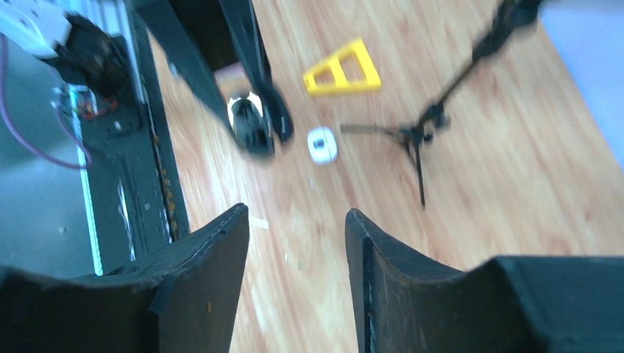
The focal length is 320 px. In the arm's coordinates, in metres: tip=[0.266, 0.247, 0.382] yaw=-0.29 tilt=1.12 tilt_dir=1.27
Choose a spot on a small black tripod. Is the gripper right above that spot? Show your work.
Small black tripod: at (412, 132)
Spot straight below the gripper: (304, 241)
Error right in the image: about 0.158 m
Error up in the image: about 0.152 m
Image right, in the arm's axes = (cos(yaw), sin(yaw)) = (cos(-0.29), sin(-0.29)) = (0.958, -0.286)
Image up, in the arm's axes = (-sin(yaw), cos(yaw)) = (0.286, 0.958)
Move = error right * image right + error up * image up = 0.158 * (0.958, -0.286) + 0.152 * (0.286, 0.958) = (0.195, 0.100) m
Goal = tip + move = (0.266, 0.247) + (0.195, 0.100) = (0.461, 0.347) m
Distance to move = sqrt(0.195^2 + 0.100^2) = 0.219 m
Lined up (within 0.02 m)? 0.219 >= 0.02, so no
